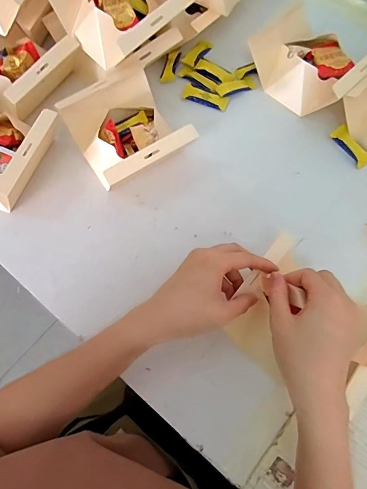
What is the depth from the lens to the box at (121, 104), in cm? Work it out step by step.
Edge pixels: (99, 180), (193, 125)
Actual size across the view ≈ 14.5 cm
Size in the image = √((193 − 99)² + (180 − 125)²) = 109 px
Focal length ≈ 340 px
Depth = focal length × actual size ÷ size in the image = 340 × 14.5 ÷ 109 = 45.2 cm
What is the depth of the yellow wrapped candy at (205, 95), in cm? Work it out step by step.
Edge pixels: (183, 90), (227, 105)
Actual size across the view ≈ 6.9 cm
Size in the image = √((227 − 183)² + (105 − 90)²) = 46 px
Depth = focal length × actual size ÷ size in the image = 340 × 6.9 ÷ 46 = 51.0 cm
